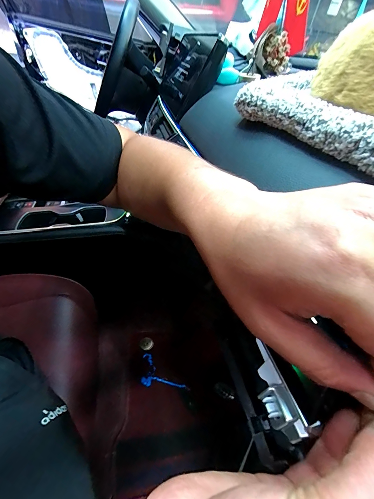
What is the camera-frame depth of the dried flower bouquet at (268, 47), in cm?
48.8
